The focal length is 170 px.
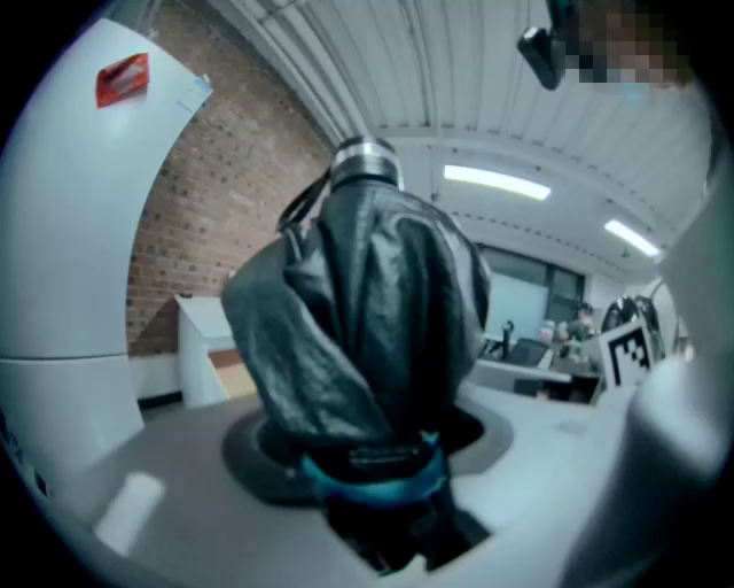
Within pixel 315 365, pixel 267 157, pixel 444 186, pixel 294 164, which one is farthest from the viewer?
pixel 444 186

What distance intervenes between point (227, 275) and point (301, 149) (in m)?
1.25

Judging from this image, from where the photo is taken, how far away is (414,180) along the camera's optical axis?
244.2cm

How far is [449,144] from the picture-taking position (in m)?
1.39

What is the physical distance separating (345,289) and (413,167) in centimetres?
284.8

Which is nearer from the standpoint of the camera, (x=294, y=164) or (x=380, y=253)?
(x=380, y=253)

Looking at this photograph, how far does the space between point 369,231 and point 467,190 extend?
308.4 centimetres

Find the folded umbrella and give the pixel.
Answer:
(367, 309)

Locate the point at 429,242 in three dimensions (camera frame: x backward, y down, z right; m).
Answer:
(-0.063, -0.020, 0.023)

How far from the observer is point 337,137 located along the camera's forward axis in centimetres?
141.7

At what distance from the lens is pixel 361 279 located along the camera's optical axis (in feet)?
0.20

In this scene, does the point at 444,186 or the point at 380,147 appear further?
the point at 444,186

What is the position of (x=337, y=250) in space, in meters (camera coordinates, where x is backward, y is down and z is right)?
(-0.064, -0.016, -0.012)

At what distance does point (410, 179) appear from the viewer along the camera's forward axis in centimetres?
243.9

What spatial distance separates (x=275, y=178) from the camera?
44.60 inches

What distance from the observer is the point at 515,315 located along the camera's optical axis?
280.6 cm

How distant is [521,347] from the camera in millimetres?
1700
